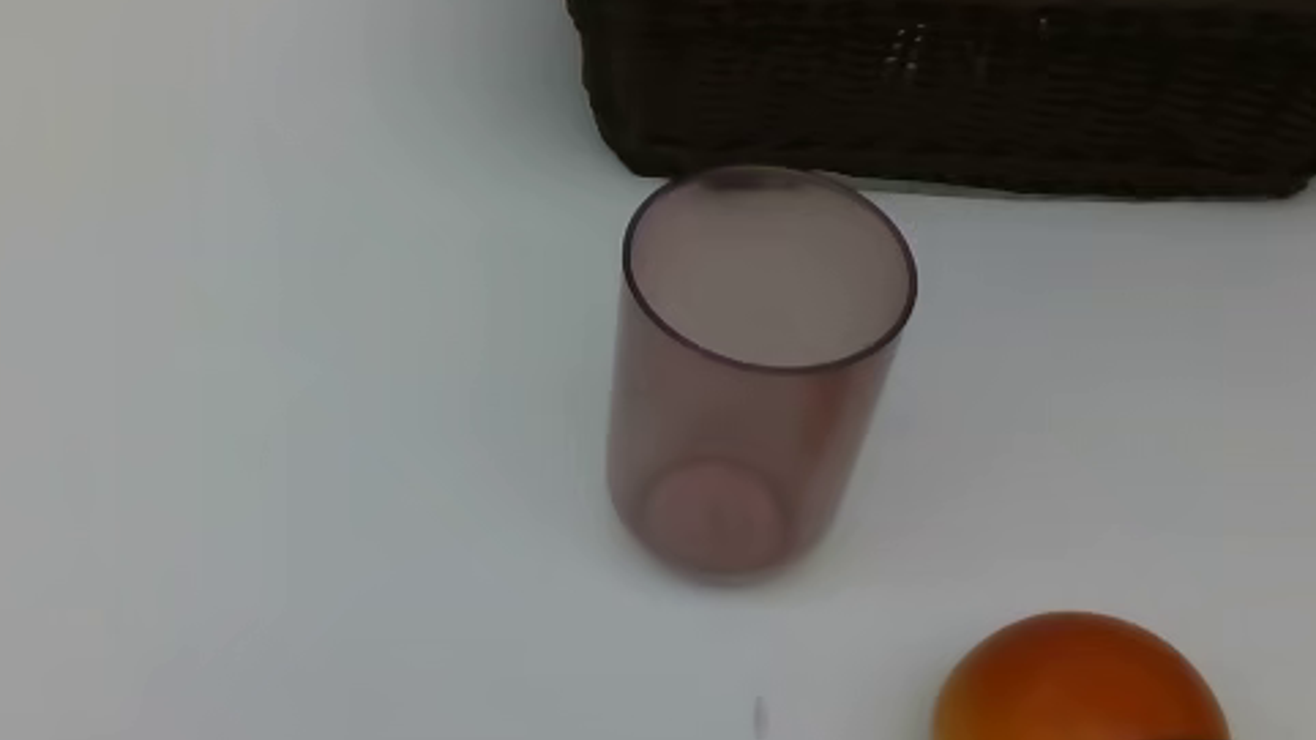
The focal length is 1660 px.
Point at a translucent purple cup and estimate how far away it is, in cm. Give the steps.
Location: (771, 282)
Edges: (747, 578), (777, 169)
Size in pixels = √((777 - 747)² + (578 - 169)²) = 410 px
True size ≈ 10.9 cm
Depth = focal length · true size / size in pixels = 1660 · 10.9 / 410 = 44.1 cm
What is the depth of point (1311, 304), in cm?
53.8
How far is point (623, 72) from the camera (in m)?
0.51
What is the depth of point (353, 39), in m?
0.60
